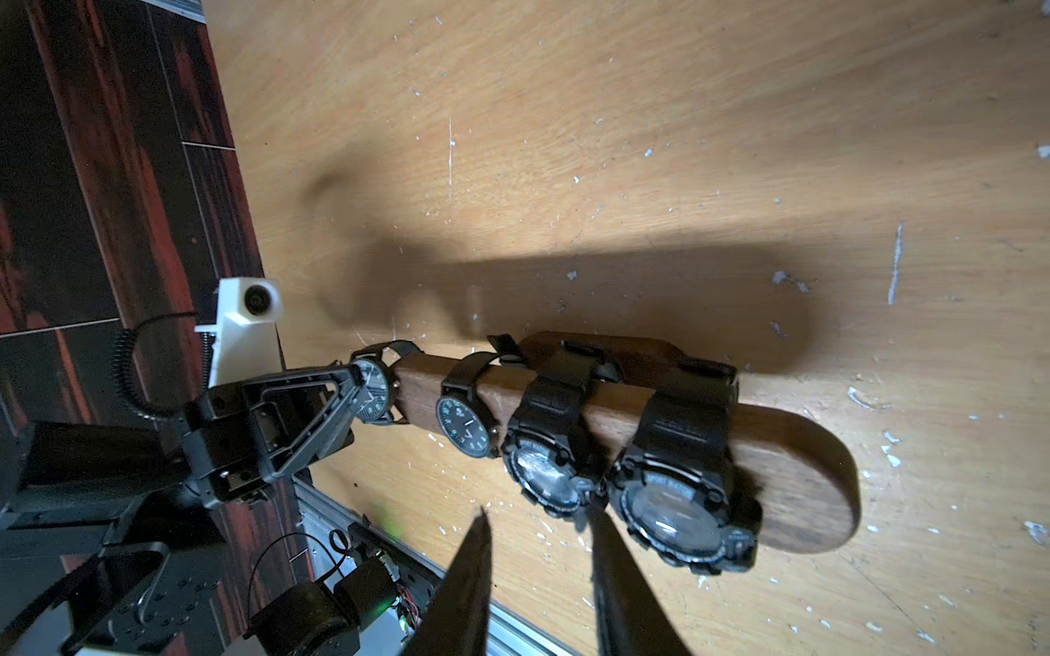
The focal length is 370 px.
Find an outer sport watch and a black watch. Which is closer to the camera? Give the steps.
Outer sport watch: pixel (680, 507), depth ≈ 12.8 cm
Black watch: pixel (468, 422), depth ≈ 20.0 cm
Comparison: 12.8 < 20.0
Closer: outer sport watch
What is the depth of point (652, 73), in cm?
19.6
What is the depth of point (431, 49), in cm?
28.3
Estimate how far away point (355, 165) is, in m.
0.371
